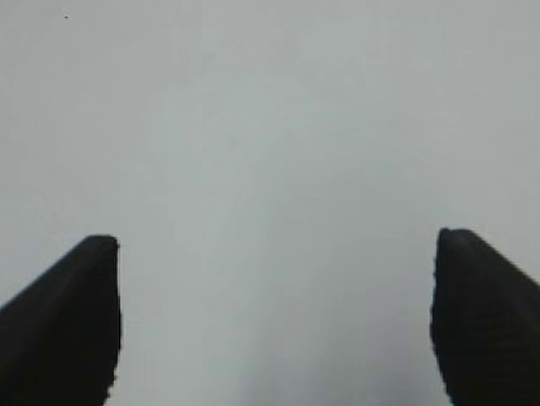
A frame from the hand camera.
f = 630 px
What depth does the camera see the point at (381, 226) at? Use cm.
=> 39.8 cm
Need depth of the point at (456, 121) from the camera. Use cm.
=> 44.2 cm
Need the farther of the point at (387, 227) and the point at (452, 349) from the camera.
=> the point at (387, 227)
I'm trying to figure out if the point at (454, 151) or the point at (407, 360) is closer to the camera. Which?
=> the point at (407, 360)
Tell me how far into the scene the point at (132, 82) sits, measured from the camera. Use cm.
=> 46.4 cm
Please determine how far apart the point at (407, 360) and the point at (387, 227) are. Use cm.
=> 8.3 cm
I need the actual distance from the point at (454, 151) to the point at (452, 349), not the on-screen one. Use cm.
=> 33.6 cm
